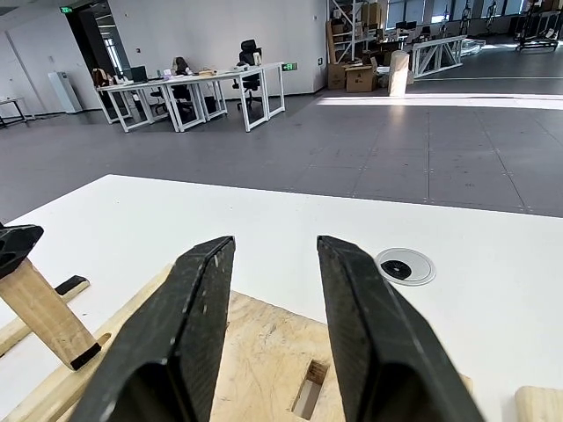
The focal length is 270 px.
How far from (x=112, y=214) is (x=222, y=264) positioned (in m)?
0.489

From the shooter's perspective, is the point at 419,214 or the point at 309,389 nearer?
the point at 309,389

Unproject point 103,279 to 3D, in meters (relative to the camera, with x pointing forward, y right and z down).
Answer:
(0.338, -0.219, 0.064)

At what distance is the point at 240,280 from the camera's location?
0.304 metres

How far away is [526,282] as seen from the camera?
24.8 centimetres

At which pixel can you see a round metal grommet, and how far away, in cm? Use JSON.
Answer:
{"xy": [404, 265], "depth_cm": 28.8}

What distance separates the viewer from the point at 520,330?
0.213m

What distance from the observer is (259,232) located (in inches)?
14.69

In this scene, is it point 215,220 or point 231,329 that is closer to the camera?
point 231,329

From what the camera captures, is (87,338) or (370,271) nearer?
(370,271)

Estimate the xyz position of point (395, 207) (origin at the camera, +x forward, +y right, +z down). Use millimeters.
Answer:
(376, 165, -29)

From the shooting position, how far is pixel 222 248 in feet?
0.284

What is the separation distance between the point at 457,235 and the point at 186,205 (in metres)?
0.408

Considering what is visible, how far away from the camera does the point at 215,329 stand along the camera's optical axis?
0.236 ft

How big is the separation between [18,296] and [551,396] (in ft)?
1.149

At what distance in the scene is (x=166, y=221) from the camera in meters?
0.439

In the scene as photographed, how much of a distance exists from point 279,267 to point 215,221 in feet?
0.508

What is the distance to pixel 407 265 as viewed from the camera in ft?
0.941
